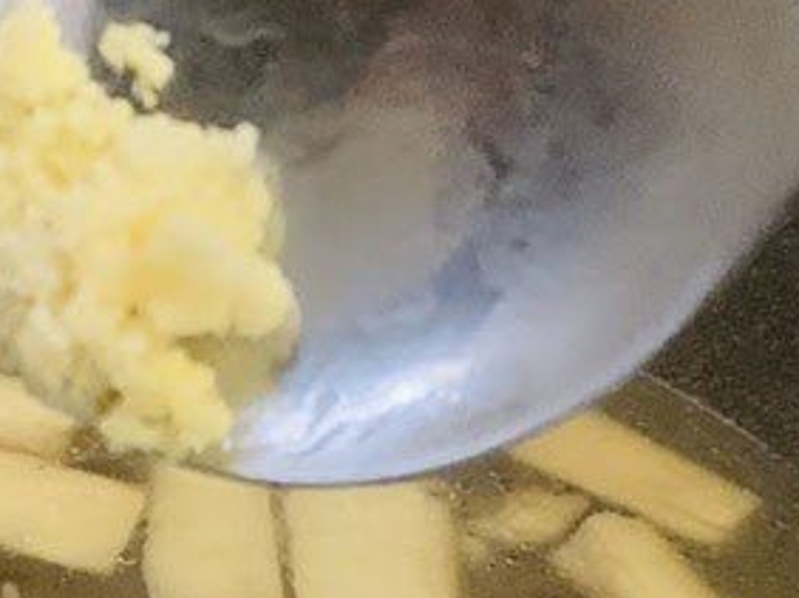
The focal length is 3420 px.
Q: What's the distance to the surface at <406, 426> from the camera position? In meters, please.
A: ~0.348 m
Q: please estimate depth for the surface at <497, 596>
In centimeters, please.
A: ~41.3 cm
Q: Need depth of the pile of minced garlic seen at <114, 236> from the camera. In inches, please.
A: ~13.2 in
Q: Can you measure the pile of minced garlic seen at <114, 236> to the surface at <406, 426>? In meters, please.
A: ~0.037 m
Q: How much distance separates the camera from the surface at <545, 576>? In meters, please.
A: ~0.416 m
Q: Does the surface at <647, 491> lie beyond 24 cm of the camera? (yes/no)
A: yes
